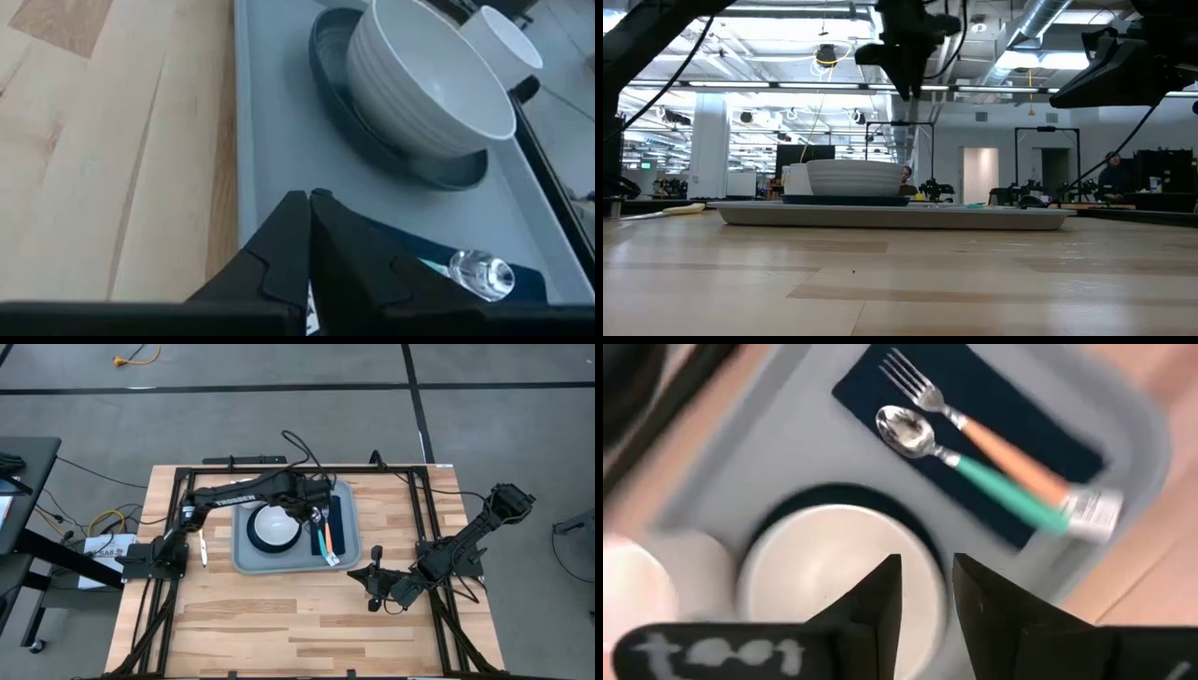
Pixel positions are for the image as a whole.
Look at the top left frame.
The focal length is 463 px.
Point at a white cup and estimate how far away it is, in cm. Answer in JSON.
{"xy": [504, 42], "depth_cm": 45.0}
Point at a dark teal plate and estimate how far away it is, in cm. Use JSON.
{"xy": [336, 49], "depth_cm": 39.8}
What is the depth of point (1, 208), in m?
0.20
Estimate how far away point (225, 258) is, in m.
0.24
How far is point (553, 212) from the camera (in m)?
0.45
